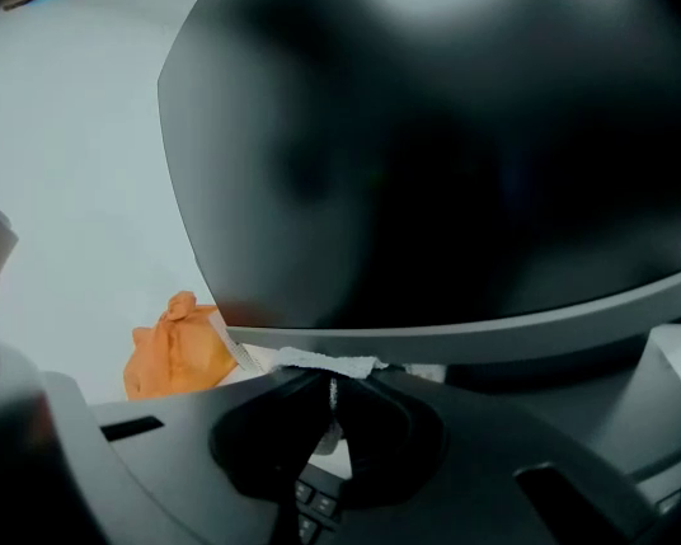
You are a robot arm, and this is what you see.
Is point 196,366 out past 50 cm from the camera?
no
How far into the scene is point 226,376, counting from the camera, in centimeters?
32.5 cm
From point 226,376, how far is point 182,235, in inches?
23.1 in
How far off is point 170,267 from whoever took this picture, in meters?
0.546 m
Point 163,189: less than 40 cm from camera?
no
